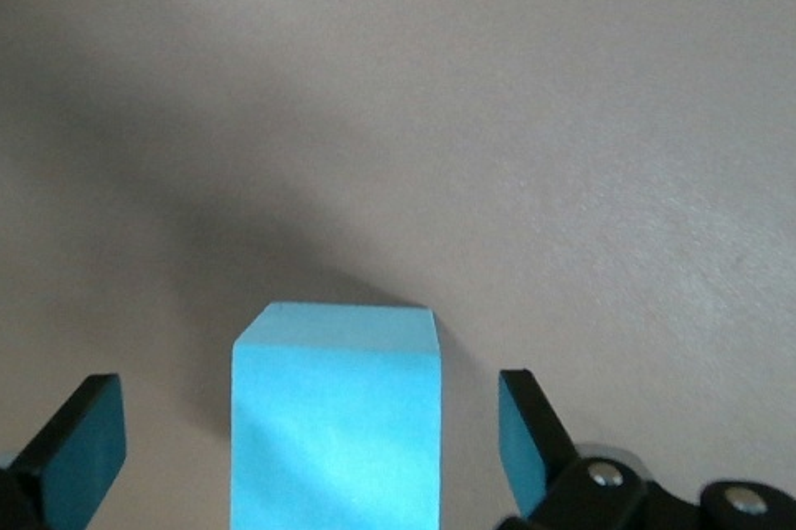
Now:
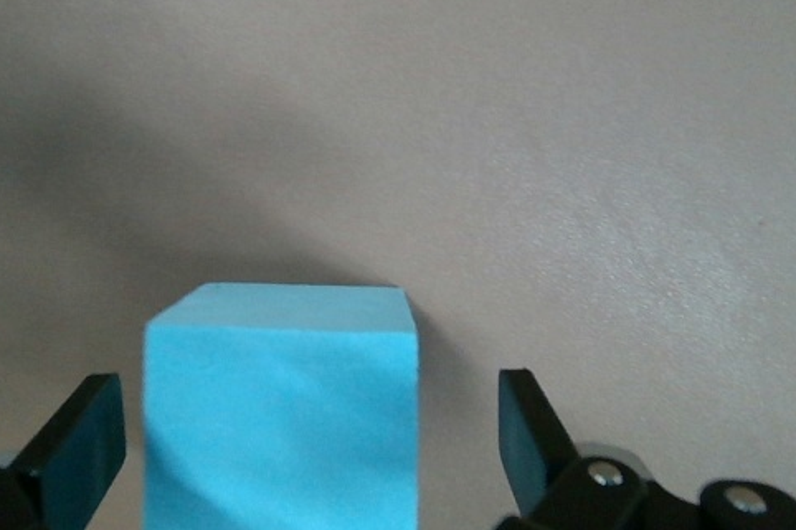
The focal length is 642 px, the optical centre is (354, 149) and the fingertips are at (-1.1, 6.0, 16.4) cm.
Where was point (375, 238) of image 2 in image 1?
[408, 263]
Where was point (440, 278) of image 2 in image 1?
[462, 298]
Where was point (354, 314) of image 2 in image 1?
[391, 335]
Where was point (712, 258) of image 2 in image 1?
[696, 288]
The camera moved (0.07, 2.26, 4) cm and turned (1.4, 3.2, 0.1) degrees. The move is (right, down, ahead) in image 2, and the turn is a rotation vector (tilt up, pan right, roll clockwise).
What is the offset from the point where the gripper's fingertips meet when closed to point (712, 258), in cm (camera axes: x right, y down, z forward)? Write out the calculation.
Match in image 1: (696, 288)
Lens distortion: small
Corrected for the turn = (696, 288) rotated by (-1.4, -3.2, -0.1) degrees = (653, 300)
Shift in x = 653 - 712 = -59 px
Pixels from centre = 653 - 354 = 299 px
Depth = (focal length * move right - pixels from centre * move ahead) / shift = (642 * 0.07 - 299 * 4) / (-59) = (44.94 - 1196) / (-59) = -1151.06 / (-59) = 19.5 cm
Right of the camera = (x - centre x) * depth / focal length = (712 - 354) * 19.5 / 642 = 10.9 cm
Down from the camera = (y - centre y) * depth / focal length = (258 - 149) * 19.5 / 642 = 3.3 cm
From the fingertips = (right, down, depth) - fingertips = (10.9, 3.3, 19.5) - (-1.1, 6.0, 16.4) = (12.0, -2.7, 3.1) cm
If I closed now, would that point be between the fingertips? no
